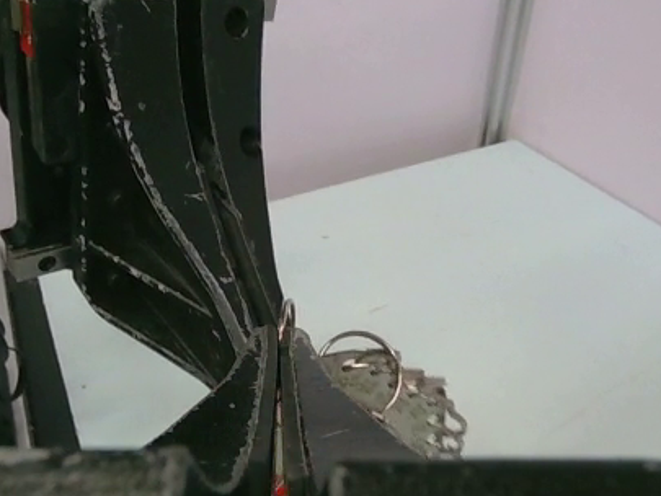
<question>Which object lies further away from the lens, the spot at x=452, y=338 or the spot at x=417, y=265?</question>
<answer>The more distant is the spot at x=417, y=265.</answer>
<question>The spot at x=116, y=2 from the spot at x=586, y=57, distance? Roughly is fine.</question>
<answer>79 centimetres or so.</answer>
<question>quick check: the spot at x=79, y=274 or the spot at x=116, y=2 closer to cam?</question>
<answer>The spot at x=116, y=2, I think.</answer>
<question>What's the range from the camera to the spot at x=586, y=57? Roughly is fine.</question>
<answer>Roughly 83 centimetres.</answer>
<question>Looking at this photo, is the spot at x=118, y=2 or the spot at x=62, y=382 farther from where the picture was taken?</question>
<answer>The spot at x=62, y=382 is further.</answer>
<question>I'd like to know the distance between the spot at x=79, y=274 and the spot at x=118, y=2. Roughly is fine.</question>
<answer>Roughly 9 centimetres in a straight line.</answer>
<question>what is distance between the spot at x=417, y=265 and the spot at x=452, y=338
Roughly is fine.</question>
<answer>approx 12 centimetres</answer>
